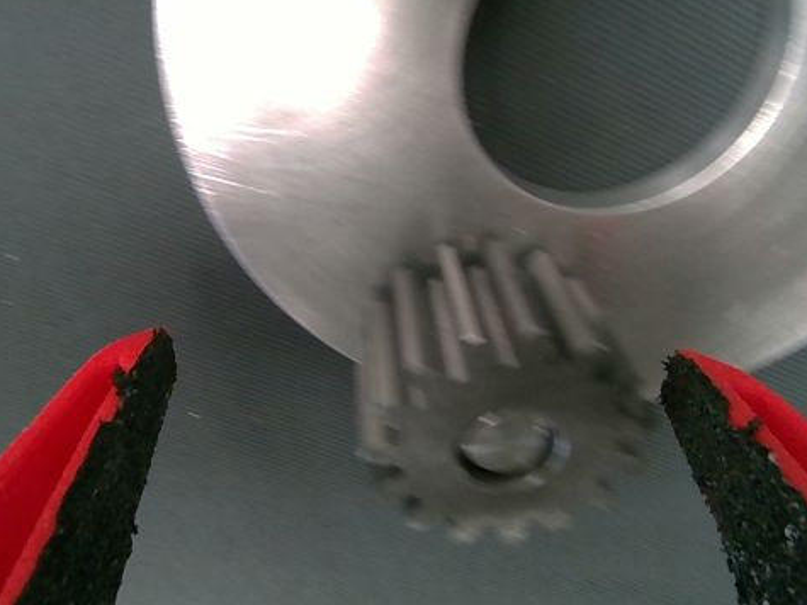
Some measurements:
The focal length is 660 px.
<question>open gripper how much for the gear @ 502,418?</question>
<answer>3.8 cm</answer>
